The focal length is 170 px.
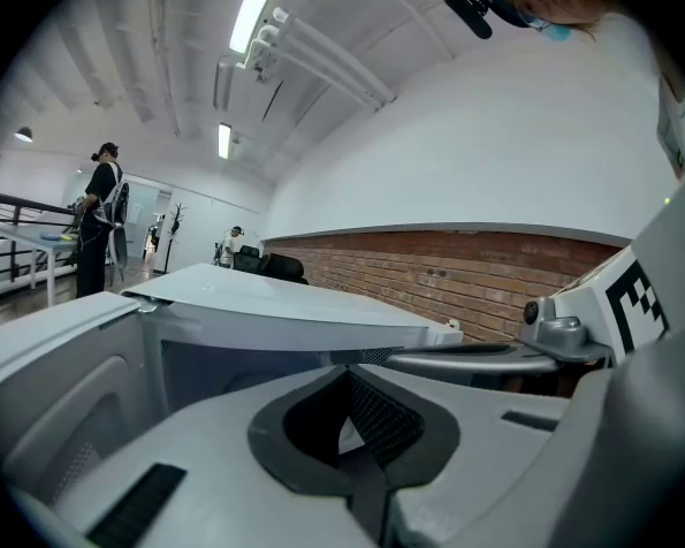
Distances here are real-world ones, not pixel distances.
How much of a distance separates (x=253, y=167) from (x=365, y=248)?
4032mm

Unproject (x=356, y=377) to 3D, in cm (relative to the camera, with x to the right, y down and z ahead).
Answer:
(0.8, 5.8, 8.8)

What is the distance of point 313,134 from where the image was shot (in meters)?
2.307

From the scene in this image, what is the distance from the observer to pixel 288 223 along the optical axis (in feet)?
8.318

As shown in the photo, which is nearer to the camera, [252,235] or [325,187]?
[325,187]

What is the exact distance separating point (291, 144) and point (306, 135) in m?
0.432

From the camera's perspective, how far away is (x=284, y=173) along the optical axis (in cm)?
360.2

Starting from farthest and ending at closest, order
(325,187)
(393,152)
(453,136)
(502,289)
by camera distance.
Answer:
(325,187)
(393,152)
(453,136)
(502,289)

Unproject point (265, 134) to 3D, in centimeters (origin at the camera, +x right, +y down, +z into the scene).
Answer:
(-133.9, -245.5, 243.8)

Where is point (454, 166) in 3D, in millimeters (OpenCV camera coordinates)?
(574, -561, 731)

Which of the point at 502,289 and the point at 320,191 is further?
the point at 320,191

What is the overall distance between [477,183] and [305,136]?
280.0 cm

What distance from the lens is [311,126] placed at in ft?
7.052

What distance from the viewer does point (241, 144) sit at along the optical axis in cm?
274.0

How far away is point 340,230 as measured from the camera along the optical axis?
4.771ft

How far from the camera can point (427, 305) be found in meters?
0.858

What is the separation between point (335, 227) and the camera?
1.475 m

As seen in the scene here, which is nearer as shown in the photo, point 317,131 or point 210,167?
point 317,131

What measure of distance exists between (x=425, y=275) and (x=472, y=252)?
0.897 feet

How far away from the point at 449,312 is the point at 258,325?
0.880m

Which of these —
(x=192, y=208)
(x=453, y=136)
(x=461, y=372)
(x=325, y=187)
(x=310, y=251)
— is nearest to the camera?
(x=461, y=372)

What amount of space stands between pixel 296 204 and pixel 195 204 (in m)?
2.780

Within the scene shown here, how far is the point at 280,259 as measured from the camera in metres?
1.357
